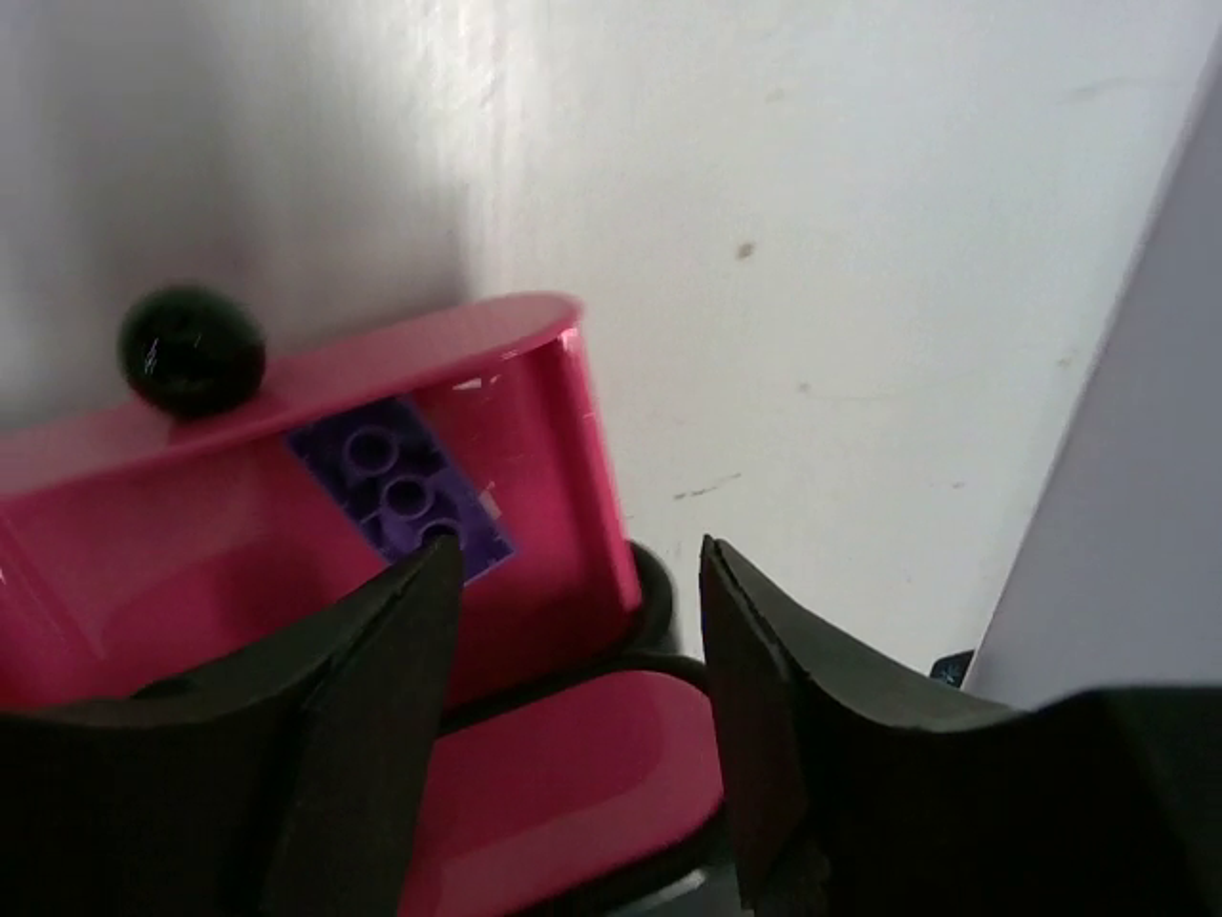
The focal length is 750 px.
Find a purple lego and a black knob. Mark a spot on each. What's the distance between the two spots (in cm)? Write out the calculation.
Purple lego: at (403, 488), depth ≈ 19.8 cm
Black knob: at (193, 348), depth ≈ 16.2 cm
Offset across the image ≈ 4.8 cm
Depth offset = 19.8 − 16.2 = 3.6 cm
Distance = √(offset across the image² + depth offset²) = √(4.8² + 3.6²) = 6.0 cm
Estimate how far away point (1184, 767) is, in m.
0.032
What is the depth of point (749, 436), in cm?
33.9
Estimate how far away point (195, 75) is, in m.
0.208
